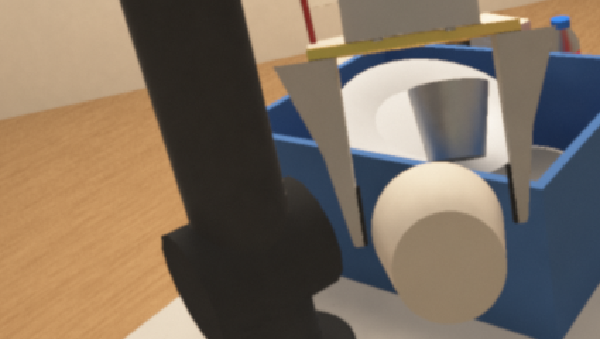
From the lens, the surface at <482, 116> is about seventy-two centimetres away.
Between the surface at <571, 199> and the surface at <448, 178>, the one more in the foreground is the surface at <448, 178>.
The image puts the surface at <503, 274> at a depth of thirty-one centimetres.
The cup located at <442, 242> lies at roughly thirty-one centimetres from the camera.
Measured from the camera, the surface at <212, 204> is fifty-seven centimetres away.
